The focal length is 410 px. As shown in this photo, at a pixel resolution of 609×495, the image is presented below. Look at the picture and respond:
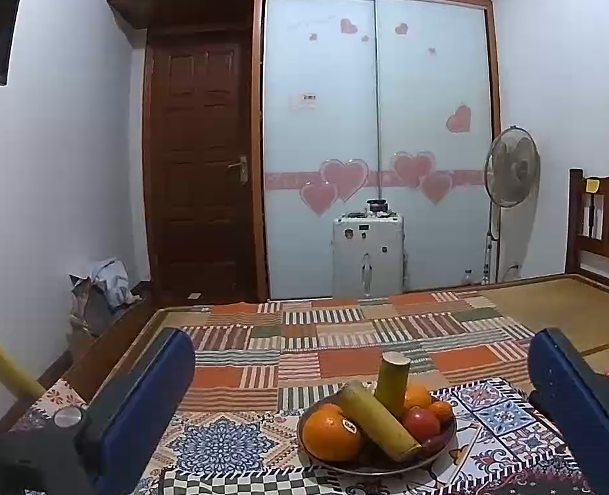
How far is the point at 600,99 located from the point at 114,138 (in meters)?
2.874

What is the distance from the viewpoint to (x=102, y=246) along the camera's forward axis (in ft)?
7.636

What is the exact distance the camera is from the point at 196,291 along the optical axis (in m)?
3.022

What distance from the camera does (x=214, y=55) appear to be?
272.3 cm

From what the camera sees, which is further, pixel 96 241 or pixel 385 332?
pixel 96 241

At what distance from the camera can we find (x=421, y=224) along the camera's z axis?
7.888 ft

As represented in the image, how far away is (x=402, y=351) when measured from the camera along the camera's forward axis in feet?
3.653

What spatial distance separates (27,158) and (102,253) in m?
0.959

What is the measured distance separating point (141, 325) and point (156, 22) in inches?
92.80

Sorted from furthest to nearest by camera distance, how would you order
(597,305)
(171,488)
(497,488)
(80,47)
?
(80,47)
(597,305)
(171,488)
(497,488)

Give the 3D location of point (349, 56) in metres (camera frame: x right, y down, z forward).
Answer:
(0.247, -1.144, 2.227)

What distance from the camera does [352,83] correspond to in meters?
2.258

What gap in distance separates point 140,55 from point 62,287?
1887 millimetres

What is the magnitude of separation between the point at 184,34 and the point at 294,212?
1674 mm

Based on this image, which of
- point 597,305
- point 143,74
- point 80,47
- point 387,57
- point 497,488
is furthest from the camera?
point 143,74

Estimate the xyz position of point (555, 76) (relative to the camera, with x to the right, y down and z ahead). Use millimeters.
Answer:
(1270, -872, 1647)

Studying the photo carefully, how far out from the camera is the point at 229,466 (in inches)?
17.01

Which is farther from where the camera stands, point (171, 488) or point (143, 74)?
point (143, 74)

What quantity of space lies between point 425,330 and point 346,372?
1.188 feet

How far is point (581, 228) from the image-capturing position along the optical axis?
159.0cm

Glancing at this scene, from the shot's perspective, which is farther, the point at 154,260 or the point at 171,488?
the point at 154,260

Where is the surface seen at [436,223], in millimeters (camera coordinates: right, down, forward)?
(812, -145, 2405)

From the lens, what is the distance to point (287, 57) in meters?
2.223
